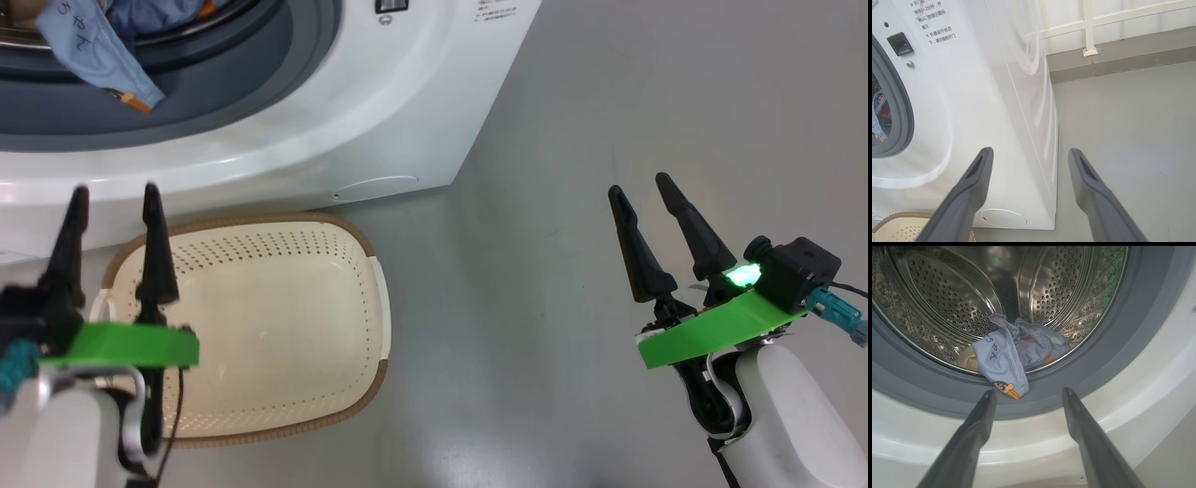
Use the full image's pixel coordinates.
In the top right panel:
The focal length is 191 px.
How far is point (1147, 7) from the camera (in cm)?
70.8
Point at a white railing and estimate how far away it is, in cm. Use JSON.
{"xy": [1086, 22], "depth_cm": 75.5}
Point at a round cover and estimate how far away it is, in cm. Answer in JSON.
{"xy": [1003, 217], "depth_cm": 38.5}
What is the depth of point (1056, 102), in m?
0.74
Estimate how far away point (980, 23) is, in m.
0.16
